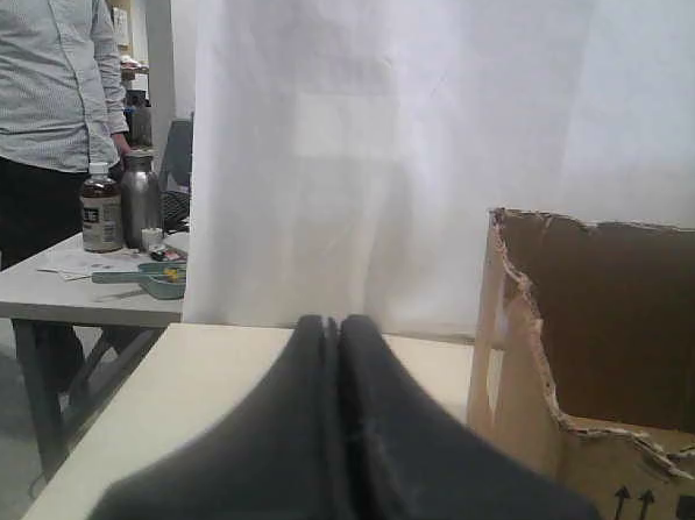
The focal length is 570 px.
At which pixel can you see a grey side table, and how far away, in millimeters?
(77,291), 825 millimeters

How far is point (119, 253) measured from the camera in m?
0.998

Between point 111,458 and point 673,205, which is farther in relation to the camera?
point 673,205

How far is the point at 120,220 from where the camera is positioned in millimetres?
1033

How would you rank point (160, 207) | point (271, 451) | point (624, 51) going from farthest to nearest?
point (160, 207), point (624, 51), point (271, 451)

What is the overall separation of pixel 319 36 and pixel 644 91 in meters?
0.355

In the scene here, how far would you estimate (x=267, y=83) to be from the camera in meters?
0.628

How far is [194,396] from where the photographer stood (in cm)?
57.1

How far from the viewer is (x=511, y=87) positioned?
2.039ft

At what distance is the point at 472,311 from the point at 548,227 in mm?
257

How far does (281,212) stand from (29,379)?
501 millimetres

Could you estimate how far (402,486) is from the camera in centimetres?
6.0

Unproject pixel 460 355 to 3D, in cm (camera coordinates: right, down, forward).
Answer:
(13.1, 11.0, 67.3)

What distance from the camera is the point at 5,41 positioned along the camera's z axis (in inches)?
41.80

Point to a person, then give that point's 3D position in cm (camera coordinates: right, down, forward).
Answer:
[42, 82], at (-59.0, -34.5, 109.8)

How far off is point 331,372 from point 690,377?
0.492m

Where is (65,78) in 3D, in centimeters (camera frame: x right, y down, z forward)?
(-55.6, -35.9, 112.0)

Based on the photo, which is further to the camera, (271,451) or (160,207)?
(160,207)

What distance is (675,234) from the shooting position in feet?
1.467
